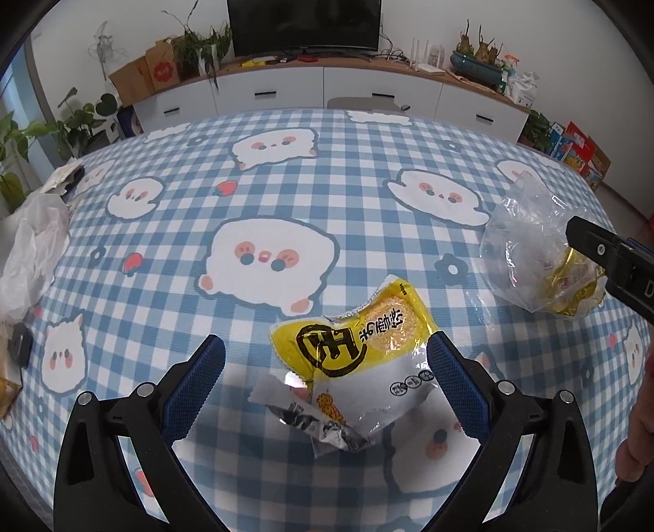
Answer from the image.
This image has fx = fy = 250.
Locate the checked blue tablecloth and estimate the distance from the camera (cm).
(285, 196), 21.6 cm
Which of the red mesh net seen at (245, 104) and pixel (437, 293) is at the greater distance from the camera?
I can't answer that: there isn't a red mesh net in the photo.
